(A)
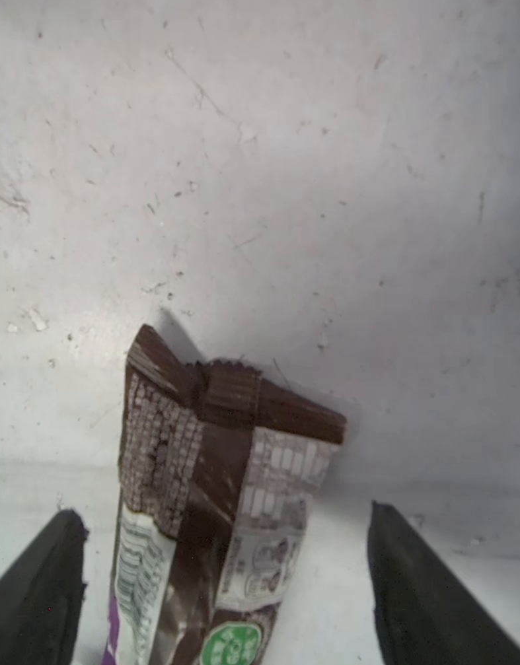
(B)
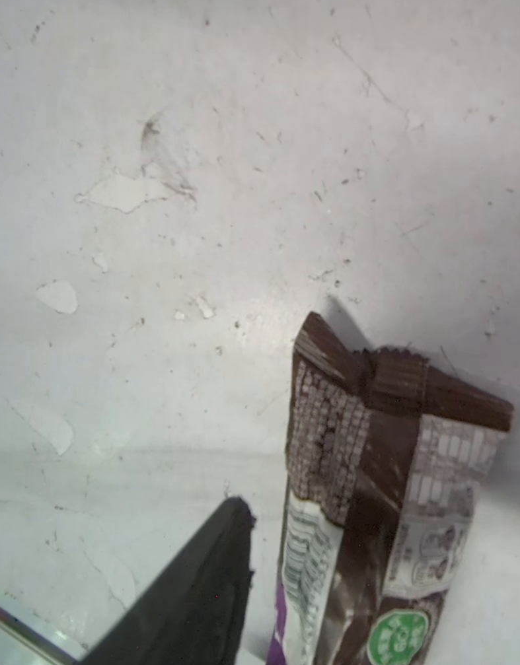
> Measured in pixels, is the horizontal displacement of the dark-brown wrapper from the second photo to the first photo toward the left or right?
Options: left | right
left
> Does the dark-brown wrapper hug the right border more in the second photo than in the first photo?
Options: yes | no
yes
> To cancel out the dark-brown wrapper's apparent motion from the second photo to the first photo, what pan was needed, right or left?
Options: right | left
left
